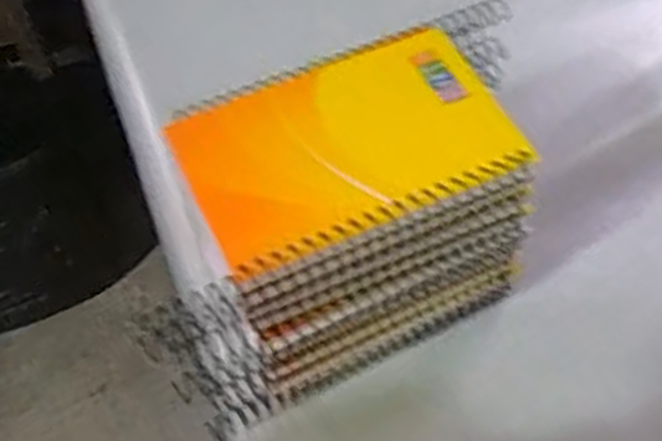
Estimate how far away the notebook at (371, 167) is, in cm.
34.4
